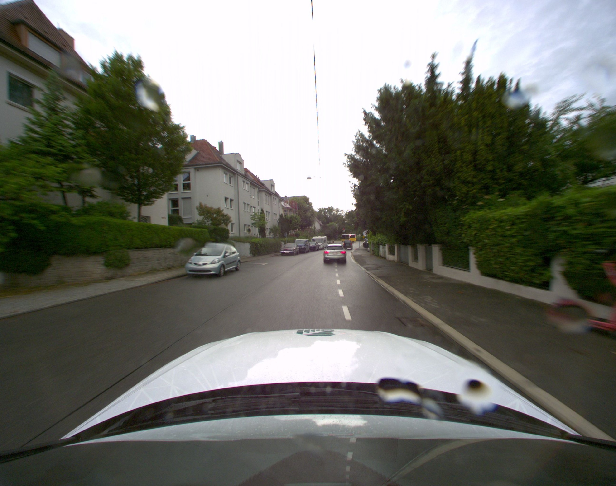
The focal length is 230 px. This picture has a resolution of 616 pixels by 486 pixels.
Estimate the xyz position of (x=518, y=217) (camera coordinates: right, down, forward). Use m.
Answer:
(4.61, -0.53, 5.16)

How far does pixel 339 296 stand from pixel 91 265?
9.96 m

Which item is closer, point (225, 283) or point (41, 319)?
point (41, 319)

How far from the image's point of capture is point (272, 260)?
2019 centimetres

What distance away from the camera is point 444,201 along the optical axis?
27.6 feet

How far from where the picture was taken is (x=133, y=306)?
565 centimetres

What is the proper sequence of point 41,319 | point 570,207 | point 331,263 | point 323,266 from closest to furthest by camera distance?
point 570,207, point 41,319, point 323,266, point 331,263

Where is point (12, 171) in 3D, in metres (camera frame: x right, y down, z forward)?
(-10.61, -2.45, 8.16)

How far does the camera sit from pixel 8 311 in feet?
16.8

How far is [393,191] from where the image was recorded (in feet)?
28.4

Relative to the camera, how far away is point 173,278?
33.1 feet

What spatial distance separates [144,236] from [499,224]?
13714 mm

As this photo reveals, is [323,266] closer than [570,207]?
No

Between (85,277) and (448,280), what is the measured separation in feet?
45.4

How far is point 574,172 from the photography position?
8019mm

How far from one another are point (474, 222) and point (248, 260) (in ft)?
52.1

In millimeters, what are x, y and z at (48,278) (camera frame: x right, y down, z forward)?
(-10091, 1385, 8811)

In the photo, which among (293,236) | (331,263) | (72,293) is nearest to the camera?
(72,293)

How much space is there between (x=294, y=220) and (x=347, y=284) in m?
34.1

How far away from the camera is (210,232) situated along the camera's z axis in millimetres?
19186

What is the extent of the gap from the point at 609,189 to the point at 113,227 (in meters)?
14.0

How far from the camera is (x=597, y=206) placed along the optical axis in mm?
3634

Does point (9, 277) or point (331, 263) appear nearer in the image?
point (9, 277)
